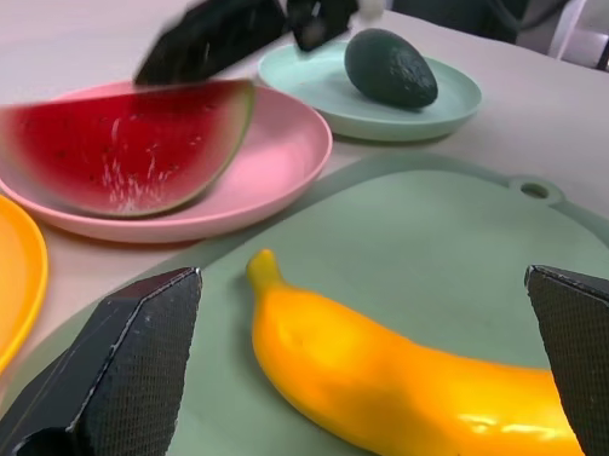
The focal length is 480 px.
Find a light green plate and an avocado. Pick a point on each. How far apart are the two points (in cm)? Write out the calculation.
Light green plate: pixel (443, 100), depth: about 42.4 cm
Avocado: pixel (391, 67), depth: about 39.5 cm
Gap in the image plane: about 5.4 cm
Depth gap = 42.4 - 39.5 = 2.9 cm
Straight-line distance = sqrt(gap in the image plane^2 + depth gap^2) = sqrt(5.4^2 + 2.9^2) = 6.1 cm
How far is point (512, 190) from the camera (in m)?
0.322
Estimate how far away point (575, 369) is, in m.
0.083
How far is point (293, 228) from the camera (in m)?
0.263
